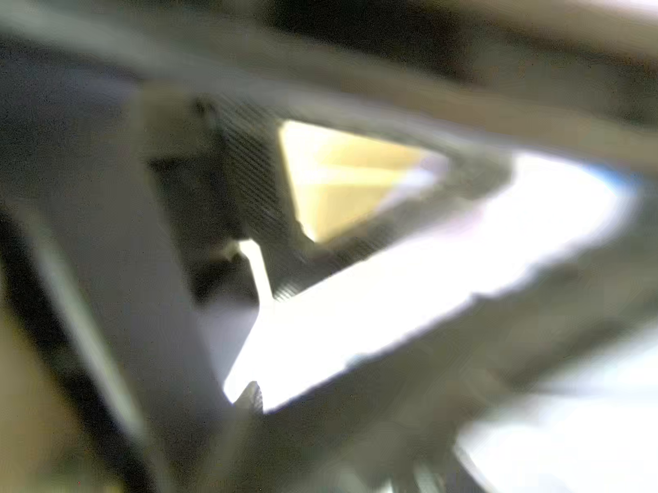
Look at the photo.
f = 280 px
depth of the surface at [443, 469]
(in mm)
Around 60 mm.
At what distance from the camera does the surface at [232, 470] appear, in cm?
Around 5.4 cm.
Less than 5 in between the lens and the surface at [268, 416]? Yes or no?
Yes.
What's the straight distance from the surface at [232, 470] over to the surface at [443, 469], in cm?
Around 4.4 cm.
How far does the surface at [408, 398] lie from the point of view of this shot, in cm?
Around 5.7 cm.
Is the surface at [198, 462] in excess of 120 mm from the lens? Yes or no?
No.
